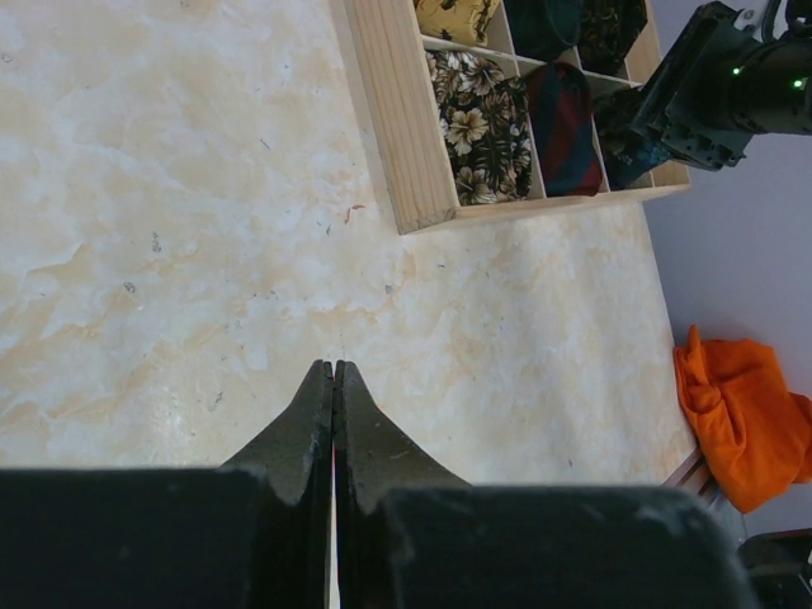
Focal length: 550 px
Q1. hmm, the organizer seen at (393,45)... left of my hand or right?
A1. right

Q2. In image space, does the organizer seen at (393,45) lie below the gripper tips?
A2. nope

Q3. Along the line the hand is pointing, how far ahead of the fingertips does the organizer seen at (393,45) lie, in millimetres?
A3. 265 millimetres

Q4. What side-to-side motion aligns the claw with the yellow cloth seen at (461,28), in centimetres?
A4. 8.1 centimetres right

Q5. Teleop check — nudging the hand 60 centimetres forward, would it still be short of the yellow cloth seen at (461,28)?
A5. nope

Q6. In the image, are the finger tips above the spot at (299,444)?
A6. yep

